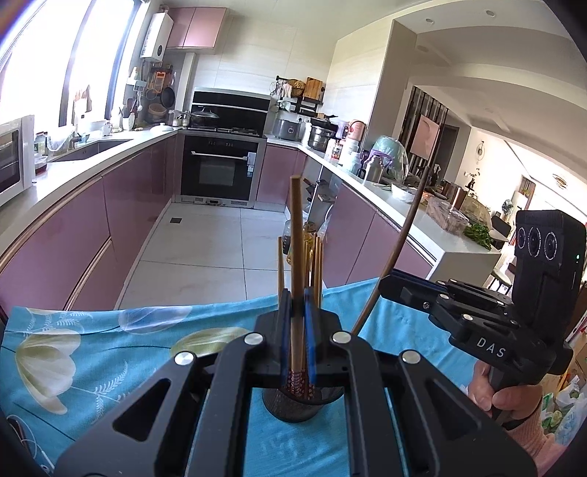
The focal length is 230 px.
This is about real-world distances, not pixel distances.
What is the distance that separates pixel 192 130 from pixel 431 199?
208.2cm

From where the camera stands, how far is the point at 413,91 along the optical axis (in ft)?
8.696

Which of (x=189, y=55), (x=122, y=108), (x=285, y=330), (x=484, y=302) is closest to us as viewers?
(x=285, y=330)

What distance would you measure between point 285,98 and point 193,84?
1.126 metres

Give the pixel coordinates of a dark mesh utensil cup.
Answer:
(294,406)

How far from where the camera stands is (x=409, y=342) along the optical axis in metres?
0.372

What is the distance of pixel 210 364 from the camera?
71 mm

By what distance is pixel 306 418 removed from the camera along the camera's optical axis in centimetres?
21.7

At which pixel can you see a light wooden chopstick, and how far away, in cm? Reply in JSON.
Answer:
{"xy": [295, 235], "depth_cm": 10.9}

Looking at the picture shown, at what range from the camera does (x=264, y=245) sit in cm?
190.0

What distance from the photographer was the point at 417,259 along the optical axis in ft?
2.386

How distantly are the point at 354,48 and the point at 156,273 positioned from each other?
270.8 centimetres

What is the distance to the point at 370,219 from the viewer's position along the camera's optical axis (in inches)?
40.82

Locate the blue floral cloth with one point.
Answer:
[92,349]

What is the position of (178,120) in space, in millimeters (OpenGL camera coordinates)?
(-1275, 1275, -1989)

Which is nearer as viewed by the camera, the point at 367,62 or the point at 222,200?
the point at 367,62

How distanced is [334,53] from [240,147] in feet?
5.777

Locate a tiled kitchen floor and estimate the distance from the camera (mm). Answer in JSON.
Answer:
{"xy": [206, 250], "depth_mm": 1650}

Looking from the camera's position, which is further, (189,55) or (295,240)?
(189,55)

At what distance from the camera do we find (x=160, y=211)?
1797mm

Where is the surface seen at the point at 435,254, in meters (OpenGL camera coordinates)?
(0.464, -0.057, -0.647)

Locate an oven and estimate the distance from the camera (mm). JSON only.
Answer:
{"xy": [220, 169], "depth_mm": 2142}
